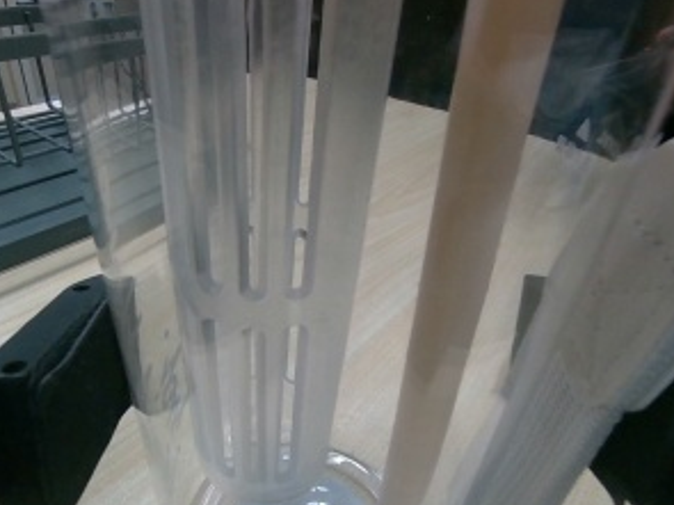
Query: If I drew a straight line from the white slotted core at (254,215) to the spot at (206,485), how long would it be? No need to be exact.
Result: The Euclidean distance from the white slotted core at (254,215) to the spot at (206,485) measures 0.06m.
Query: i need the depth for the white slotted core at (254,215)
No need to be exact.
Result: From the lens, the white slotted core at (254,215) is about 0.06m away.
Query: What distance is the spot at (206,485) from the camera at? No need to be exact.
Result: Seen from the camera, the spot at (206,485) lies at a depth of 0.09m.
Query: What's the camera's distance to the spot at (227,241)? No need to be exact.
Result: The range from the camera to the spot at (227,241) is 0.07m.
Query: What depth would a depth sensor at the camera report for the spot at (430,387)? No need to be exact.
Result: The camera's distance to the spot at (430,387) comes out to 0.07m.
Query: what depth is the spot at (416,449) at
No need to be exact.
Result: The spot at (416,449) sits 0.07m from the camera.
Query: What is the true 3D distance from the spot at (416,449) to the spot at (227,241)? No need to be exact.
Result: The distance from the spot at (416,449) to the spot at (227,241) is 0.04m.
